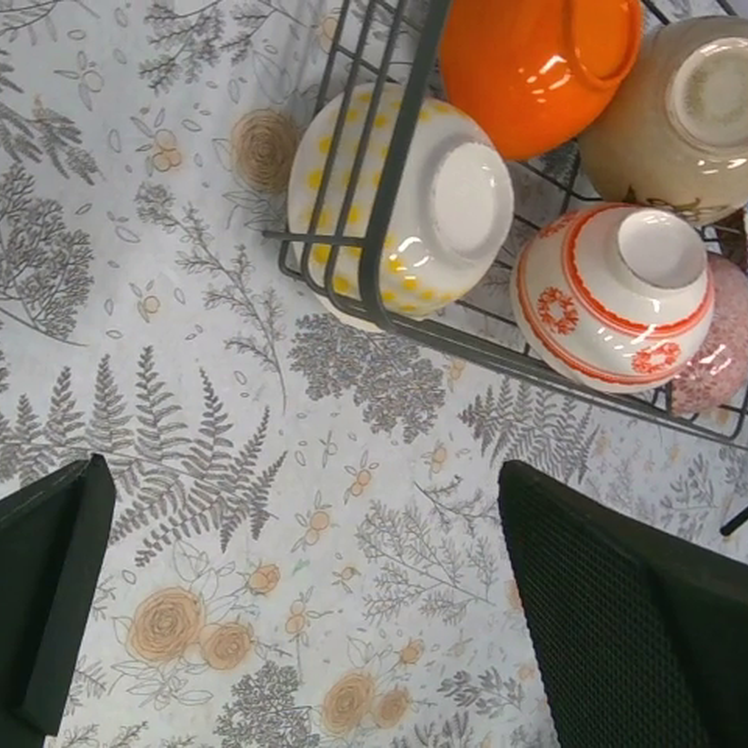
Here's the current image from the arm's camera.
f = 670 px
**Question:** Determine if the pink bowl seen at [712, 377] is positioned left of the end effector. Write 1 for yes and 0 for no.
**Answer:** 0

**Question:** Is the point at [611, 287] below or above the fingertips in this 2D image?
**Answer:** Above.

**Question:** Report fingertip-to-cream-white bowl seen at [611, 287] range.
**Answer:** 25.4 cm.

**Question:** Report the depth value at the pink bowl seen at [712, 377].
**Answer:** 39.9 cm.

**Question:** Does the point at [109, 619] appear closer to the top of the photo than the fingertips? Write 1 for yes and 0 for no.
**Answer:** 0.

